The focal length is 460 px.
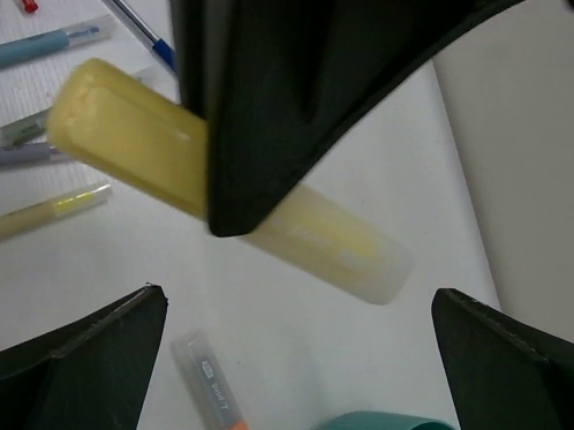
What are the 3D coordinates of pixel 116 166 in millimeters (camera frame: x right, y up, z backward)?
(-38, 11, -104)

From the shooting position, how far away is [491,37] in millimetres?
552

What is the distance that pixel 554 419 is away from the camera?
75 mm

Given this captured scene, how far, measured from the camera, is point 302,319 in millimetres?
387

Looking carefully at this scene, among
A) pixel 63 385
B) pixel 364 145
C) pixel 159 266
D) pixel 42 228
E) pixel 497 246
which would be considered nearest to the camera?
pixel 63 385

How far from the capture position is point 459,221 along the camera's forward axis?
0.57m

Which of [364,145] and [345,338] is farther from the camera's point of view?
[364,145]

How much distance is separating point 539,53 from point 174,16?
524 mm

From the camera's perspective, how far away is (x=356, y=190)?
464 mm

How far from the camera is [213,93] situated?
10.2 cm

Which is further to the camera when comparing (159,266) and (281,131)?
(159,266)

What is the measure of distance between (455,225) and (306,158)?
49.8 centimetres

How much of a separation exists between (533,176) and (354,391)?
0.34 m

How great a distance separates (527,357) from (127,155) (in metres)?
0.09

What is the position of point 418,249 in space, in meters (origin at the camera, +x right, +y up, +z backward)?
(0.149, -0.039, -0.510)

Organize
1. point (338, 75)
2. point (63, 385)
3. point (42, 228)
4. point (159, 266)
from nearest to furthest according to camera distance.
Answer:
point (63, 385), point (338, 75), point (42, 228), point (159, 266)

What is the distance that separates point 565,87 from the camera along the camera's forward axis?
19.78 inches

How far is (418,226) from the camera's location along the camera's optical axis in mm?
518

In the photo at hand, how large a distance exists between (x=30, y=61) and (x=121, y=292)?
157 millimetres

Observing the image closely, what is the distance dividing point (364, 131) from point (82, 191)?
0.30 m

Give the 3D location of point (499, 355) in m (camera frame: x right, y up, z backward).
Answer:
(0.046, -0.031, -0.096)

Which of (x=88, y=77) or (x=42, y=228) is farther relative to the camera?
(x=42, y=228)

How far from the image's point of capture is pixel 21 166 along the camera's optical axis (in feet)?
0.91
